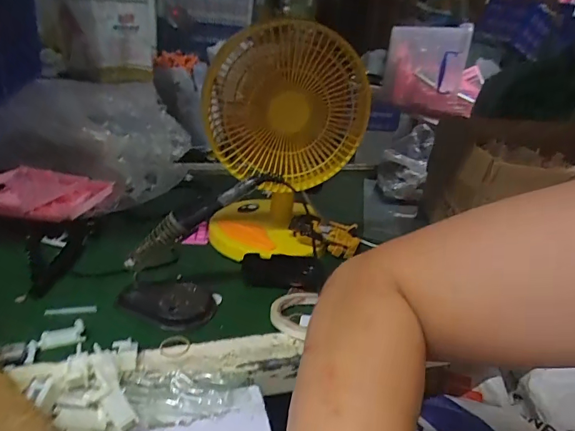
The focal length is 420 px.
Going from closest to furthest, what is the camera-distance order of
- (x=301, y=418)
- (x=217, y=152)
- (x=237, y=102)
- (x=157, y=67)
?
(x=301, y=418)
(x=217, y=152)
(x=237, y=102)
(x=157, y=67)

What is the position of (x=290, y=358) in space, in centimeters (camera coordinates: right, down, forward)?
(0.3, 15.2, 44.3)

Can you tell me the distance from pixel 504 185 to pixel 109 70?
1516 millimetres

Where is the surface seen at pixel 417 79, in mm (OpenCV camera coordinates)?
(514, -537, 1644)

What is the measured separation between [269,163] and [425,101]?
139.0 cm

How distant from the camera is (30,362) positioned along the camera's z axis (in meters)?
0.413

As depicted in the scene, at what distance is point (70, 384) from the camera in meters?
0.374

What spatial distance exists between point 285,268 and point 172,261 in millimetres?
165

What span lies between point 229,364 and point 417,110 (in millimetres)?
1666

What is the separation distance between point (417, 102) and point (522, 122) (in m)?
0.986

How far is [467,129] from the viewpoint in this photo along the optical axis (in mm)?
790

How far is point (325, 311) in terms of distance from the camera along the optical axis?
282mm

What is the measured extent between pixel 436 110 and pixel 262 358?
1635 millimetres

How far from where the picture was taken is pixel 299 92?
54.9cm

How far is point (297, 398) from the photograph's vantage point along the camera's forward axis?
23.9cm

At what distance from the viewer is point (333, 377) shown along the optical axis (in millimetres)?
237

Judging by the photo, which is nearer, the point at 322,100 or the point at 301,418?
the point at 301,418

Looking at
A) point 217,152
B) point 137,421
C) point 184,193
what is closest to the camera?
point 137,421

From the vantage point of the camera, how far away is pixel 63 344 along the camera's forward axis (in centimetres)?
43.7

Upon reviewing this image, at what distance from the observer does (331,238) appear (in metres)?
0.639

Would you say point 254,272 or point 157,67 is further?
point 157,67

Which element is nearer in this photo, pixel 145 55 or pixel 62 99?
pixel 62 99

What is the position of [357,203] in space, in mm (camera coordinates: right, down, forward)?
(183, -32, 1082)
